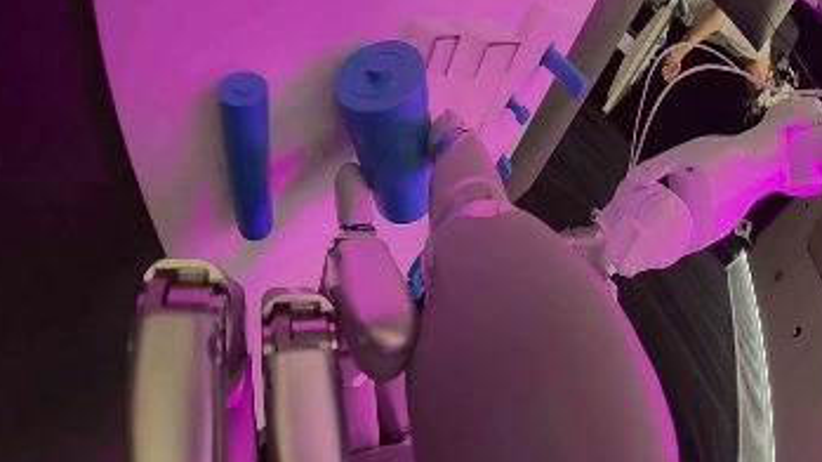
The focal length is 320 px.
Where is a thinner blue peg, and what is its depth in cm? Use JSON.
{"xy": [246, 152], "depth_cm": 8.3}
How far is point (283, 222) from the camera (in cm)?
13.9
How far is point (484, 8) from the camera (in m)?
0.150
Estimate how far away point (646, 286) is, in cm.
138.7
